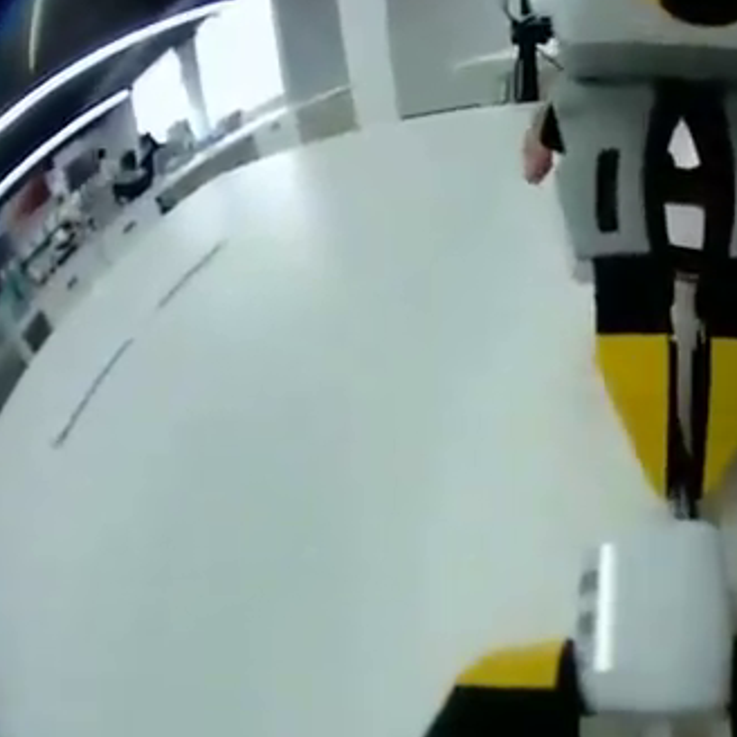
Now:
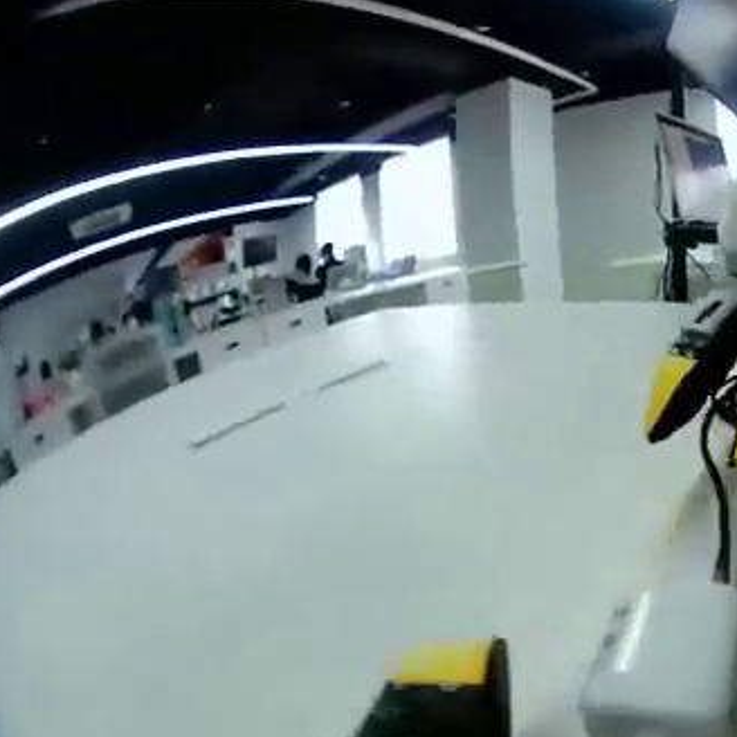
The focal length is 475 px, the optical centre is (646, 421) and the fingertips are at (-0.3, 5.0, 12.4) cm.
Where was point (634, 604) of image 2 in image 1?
[599, 565]
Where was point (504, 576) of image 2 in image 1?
[428, 481]
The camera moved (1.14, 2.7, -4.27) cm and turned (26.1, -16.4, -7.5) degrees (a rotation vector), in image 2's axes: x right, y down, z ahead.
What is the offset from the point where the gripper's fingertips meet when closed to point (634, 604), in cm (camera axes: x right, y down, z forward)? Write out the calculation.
Match in image 1: (599, 565)
Lens distortion: small
Corrected for the turn = (599, 565) rotated by (-26.1, 16.4, 7.5) degrees = (703, 866)
Disparity in y = 866 - 604 = 262 px
Pixels from centre = 866 - 421 = 445 px
Depth = (focal length * move down - pixels from centre * move ahead) / disparity = (475 * 2.7 - 445 * (-4.27)) / 262 = (1282.5 - (-1900.15)) / 262 = 3182.65 / 262 = 12.1 cm
Right of the camera ~ -0.3 cm
Down from the camera ~ 4.9 cm
Offset = (right, down, depth) - fingertips = (-0.3, 4.9, 12.1) - (-0.3, 5.0, 12.4) = (0.0, -0.1, -0.3) cm
Between the fingers? yes
